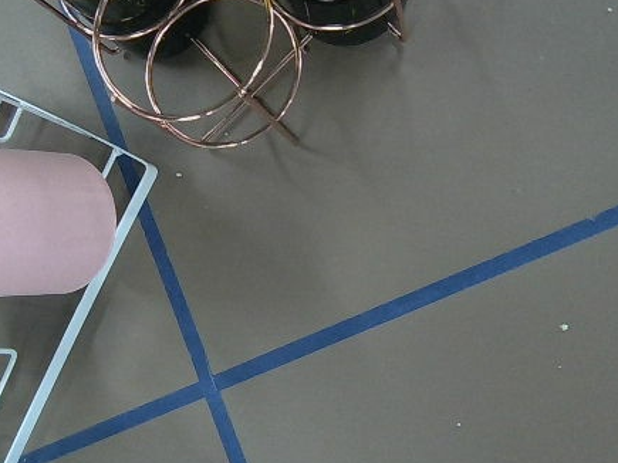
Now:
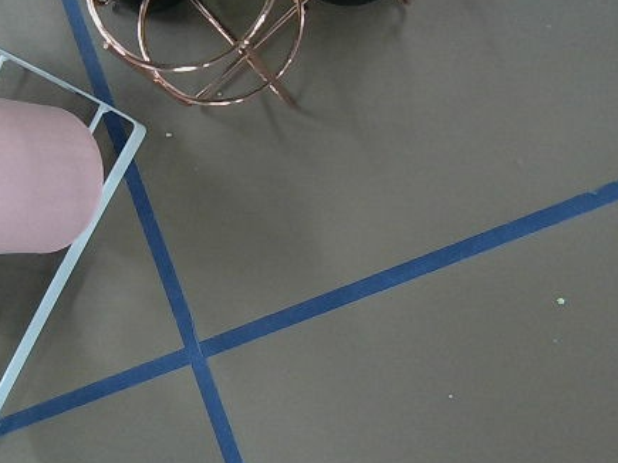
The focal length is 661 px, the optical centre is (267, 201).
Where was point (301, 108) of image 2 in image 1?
[305, 145]
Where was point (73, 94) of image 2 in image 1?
[88, 139]
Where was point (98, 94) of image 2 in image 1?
[112, 138]
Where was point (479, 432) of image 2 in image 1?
[490, 459]
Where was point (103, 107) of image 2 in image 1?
[116, 150]
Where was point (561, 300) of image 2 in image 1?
[565, 326]
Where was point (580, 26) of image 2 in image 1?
[573, 57]
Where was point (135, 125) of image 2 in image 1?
[147, 167]
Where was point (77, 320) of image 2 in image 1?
[96, 356]
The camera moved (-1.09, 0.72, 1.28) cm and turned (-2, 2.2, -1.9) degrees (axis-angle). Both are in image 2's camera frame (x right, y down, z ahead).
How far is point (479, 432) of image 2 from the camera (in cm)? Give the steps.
In image 1: (490, 459)
Lens distortion: small
With the camera's turn undone = (490, 459) rotated by (2, -2.2, 1.9) degrees = (451, 437)
Shift in x = 451 - 479 = -28 px
Pixels from centre = 451 - 267 = 184 px
Depth = (focal length * move right - pixels from centre * move ahead) / shift = (661 * (-1.09) - 184 * 1.28) / (-28) = (-720.49 - 235.52) / (-28) = -956.01 / (-28) = 34.1 cm
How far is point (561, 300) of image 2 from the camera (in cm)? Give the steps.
In image 1: (565, 326)
Lens distortion: small
With the camera's turn undone = (565, 326) rotated by (2, -2.2, 1.9) degrees = (529, 310)
Shift in x = 529 - 561 = -32 px
Pixels from centre = 529 - 267 = 262 px
Depth = (focal length * move right - pixels from centre * move ahead) / shift = (661 * (-1.09) - 262 * 1.28) / (-32) = (-720.49 - 335.36) / (-32) = -1055.85 / (-32) = 33.0 cm
